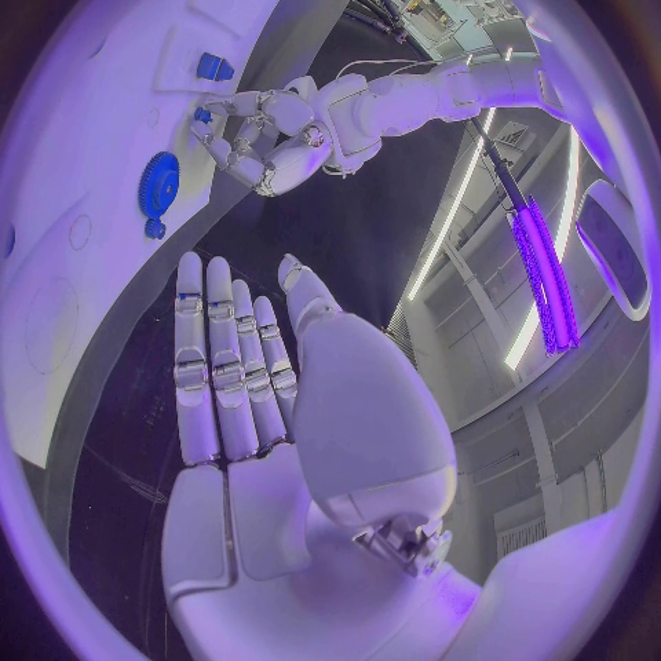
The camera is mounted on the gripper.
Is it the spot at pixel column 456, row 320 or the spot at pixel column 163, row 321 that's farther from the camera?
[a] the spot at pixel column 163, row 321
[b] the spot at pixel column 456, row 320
[b] the spot at pixel column 456, row 320

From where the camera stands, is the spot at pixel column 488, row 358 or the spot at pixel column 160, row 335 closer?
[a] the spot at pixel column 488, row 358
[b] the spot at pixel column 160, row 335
[b] the spot at pixel column 160, row 335

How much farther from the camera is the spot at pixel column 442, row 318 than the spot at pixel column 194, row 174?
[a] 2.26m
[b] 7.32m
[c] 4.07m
[a] 2.26m

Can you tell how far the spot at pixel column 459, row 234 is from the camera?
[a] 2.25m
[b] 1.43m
[a] 2.25m

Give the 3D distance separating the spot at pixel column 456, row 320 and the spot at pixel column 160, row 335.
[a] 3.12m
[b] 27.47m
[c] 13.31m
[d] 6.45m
[a] 3.12m

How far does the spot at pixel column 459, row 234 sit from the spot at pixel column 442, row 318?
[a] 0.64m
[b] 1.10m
[b] 1.10m

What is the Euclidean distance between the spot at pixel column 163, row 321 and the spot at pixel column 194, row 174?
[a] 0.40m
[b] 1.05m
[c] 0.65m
[c] 0.65m

